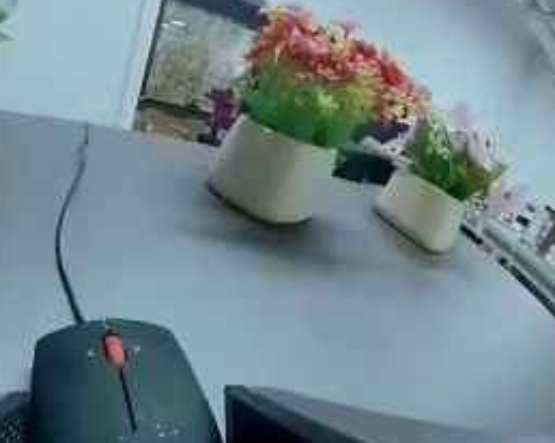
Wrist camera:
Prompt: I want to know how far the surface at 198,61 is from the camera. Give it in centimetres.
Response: That's 221.4 centimetres.

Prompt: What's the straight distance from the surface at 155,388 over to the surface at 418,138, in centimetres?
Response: Approximately 52.8 centimetres.

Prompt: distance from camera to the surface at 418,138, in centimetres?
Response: About 51.8 centimetres.

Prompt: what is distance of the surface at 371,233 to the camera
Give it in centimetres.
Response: Approximately 43.7 centimetres.

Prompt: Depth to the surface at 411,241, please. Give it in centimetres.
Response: Close to 50.5 centimetres.

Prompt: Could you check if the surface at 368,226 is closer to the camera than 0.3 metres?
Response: no

